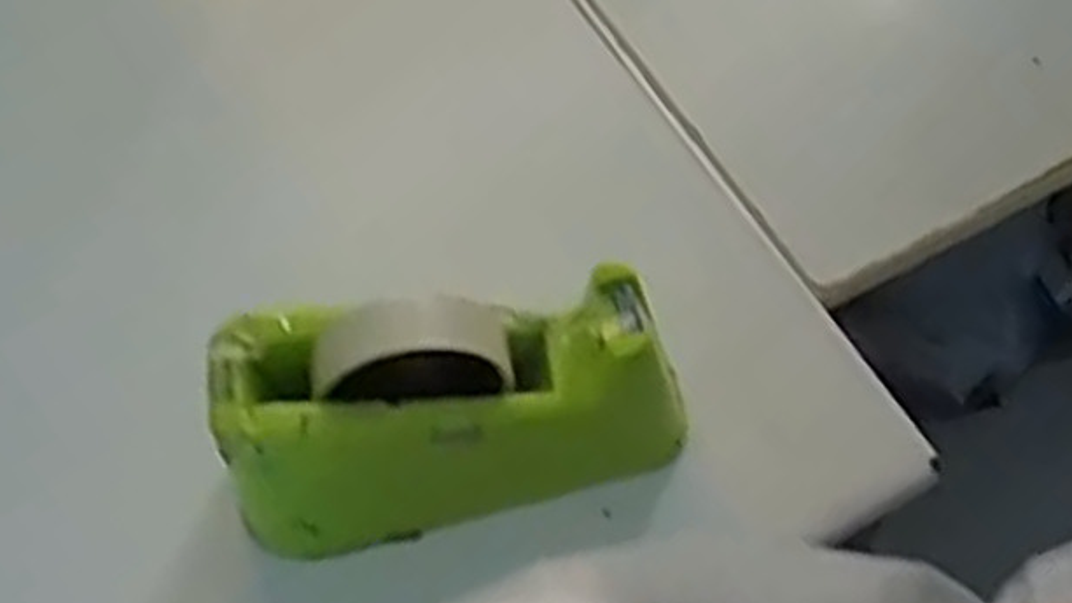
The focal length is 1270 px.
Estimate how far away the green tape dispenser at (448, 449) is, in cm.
57.2
